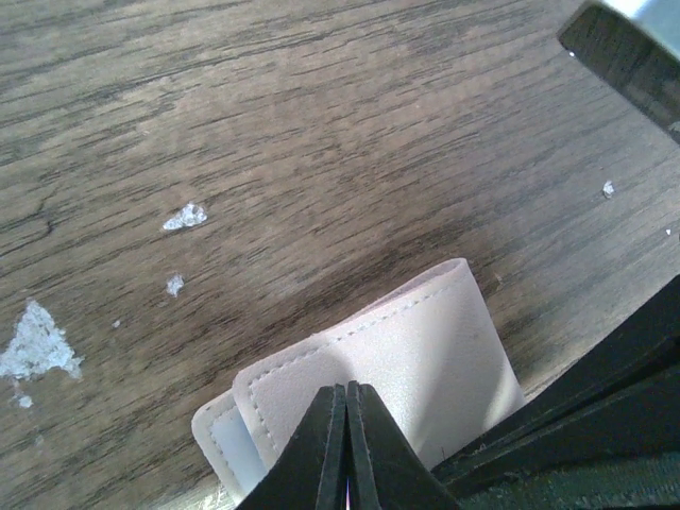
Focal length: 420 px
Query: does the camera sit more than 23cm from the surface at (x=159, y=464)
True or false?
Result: false
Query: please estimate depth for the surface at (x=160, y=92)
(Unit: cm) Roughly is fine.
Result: Close to 10cm.
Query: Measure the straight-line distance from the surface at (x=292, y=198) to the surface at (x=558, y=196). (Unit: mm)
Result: Roughly 91mm.
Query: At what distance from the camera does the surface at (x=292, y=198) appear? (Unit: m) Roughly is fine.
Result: Close to 0.11m.
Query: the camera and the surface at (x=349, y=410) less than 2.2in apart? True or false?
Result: false
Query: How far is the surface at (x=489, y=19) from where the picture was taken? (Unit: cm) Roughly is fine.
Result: Estimated at 13cm.
